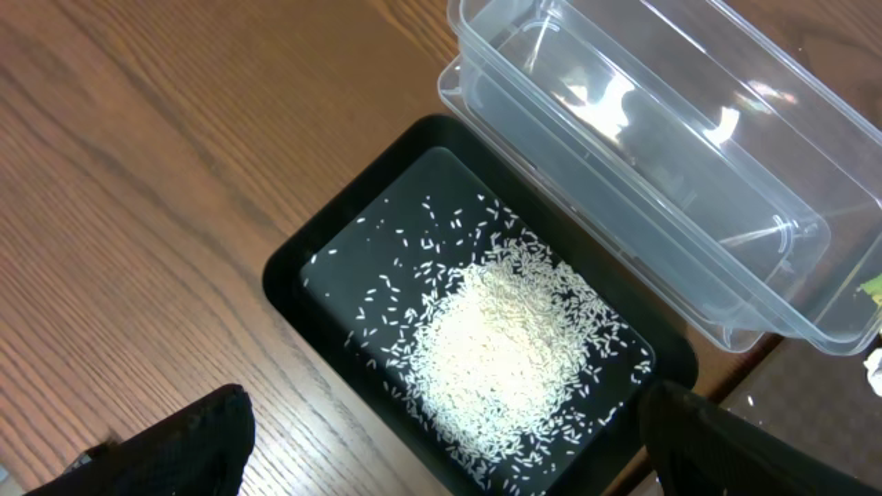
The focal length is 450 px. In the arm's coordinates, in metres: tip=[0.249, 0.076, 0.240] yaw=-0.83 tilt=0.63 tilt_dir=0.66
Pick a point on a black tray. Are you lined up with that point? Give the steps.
Black tray: pixel (436, 170)
Spot straight below the gripper: (422, 348)
Gap right in the image ~ 0.008 m
Gap up in the image ~ 0.139 m
Image right, in the arm's axes = (cos(yaw), sin(yaw)) = (cos(-0.83), sin(-0.83)) = (0.675, -0.738)
Image up, in the arm's axes = (-sin(yaw), cos(yaw)) = (0.738, 0.675)
Move = gap right * image right + gap up * image up = 0.008 * (0.675, -0.738) + 0.139 * (0.738, 0.675) = (0.108, 0.088) m
Goal = tip + move = (0.249, 0.076) + (0.108, 0.088) = (0.357, 0.164) m
Length of the move = sqrt(0.108**2 + 0.088**2) = 0.139 m
Lined up (within 0.02 m)? 0.139 >= 0.02, so no
